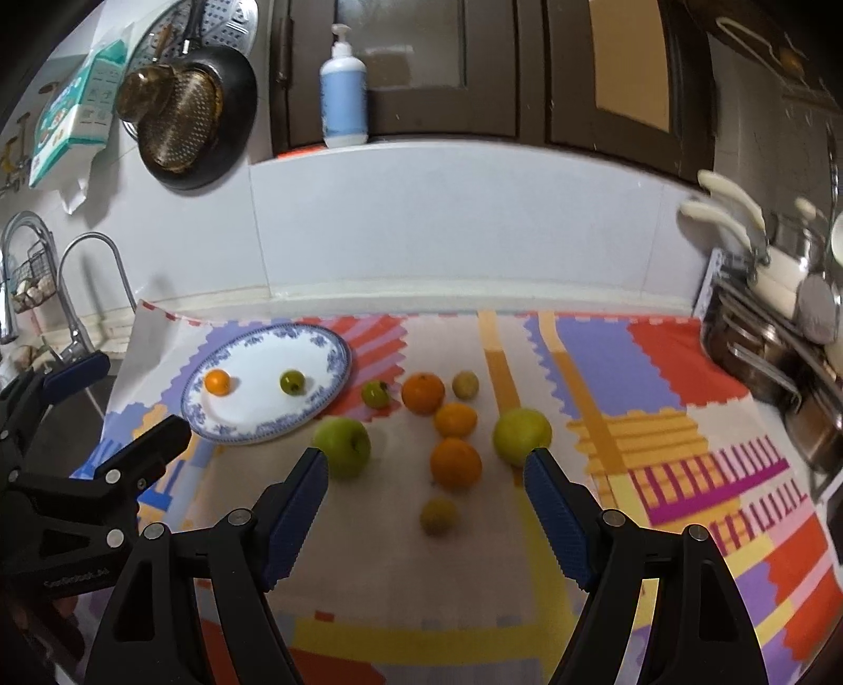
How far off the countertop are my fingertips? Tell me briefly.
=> I'd estimate 4.7 in.
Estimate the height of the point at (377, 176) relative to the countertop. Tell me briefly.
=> Its height is 7.9 in.
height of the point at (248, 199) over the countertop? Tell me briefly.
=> Its height is 7.7 in.
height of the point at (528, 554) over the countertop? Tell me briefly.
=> It's 0.0 in up.
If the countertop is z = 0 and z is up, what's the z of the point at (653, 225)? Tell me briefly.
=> It's 6.6 in up.
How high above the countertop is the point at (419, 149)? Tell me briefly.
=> Its height is 9.2 in.
